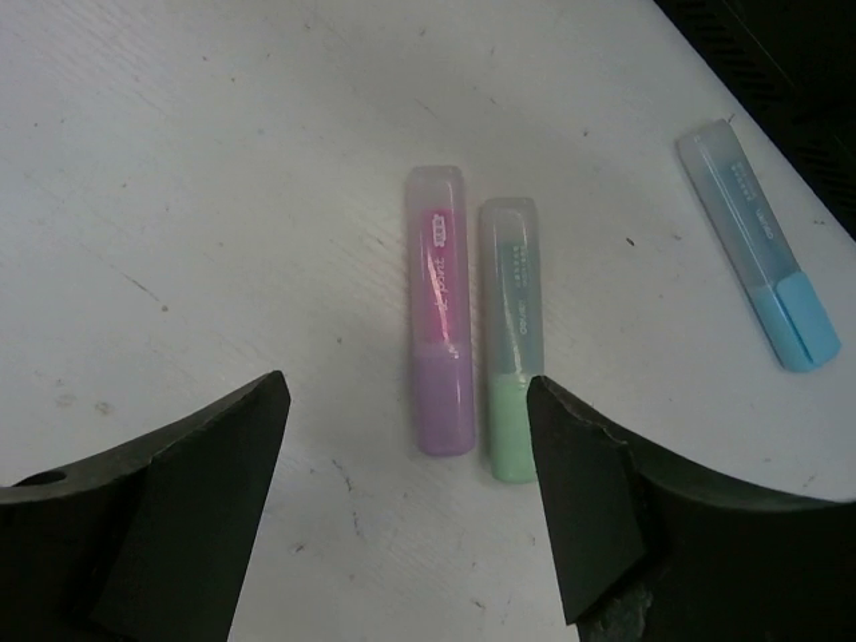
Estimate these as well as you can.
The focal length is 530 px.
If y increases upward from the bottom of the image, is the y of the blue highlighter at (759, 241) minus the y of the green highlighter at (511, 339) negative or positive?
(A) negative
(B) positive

B

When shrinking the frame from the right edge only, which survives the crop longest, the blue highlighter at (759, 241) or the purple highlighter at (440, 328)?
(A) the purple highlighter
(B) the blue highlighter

A

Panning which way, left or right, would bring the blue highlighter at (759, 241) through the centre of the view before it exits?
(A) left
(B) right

B

